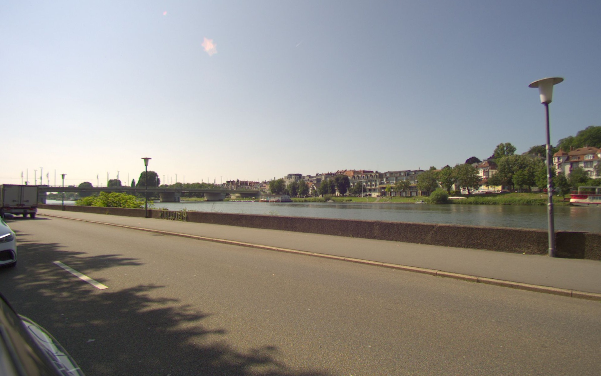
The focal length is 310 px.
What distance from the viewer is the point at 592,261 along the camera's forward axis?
260 inches

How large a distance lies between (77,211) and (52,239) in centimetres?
2330

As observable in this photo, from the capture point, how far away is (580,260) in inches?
262

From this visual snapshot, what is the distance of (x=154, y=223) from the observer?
17.6 metres

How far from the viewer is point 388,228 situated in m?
9.71

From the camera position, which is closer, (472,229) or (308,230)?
(472,229)

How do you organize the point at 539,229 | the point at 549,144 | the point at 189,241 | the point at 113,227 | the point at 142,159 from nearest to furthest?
the point at 549,144 → the point at 539,229 → the point at 189,241 → the point at 113,227 → the point at 142,159

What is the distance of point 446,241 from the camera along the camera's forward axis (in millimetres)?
8556

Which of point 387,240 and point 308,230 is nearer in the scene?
point 387,240

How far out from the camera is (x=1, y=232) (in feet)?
21.6

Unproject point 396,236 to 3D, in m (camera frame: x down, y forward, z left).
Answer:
(1.45, 9.50, -3.06)

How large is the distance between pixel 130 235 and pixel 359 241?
31.0 ft

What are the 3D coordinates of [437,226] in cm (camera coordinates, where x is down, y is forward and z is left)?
(106, 875, -396)

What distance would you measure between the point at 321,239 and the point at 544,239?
5.84m

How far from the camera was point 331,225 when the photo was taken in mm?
11080

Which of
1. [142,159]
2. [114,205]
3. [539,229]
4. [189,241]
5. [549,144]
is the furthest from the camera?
[114,205]

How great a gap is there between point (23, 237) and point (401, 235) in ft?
45.0

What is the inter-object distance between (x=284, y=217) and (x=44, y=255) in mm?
7577

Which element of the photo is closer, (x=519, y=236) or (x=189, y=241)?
(x=519, y=236)

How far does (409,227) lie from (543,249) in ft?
10.3

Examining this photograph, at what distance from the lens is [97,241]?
10.7 m

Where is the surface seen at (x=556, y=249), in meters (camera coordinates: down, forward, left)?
(1.36, 6.97, -5.80)

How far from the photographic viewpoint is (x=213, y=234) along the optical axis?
486 inches
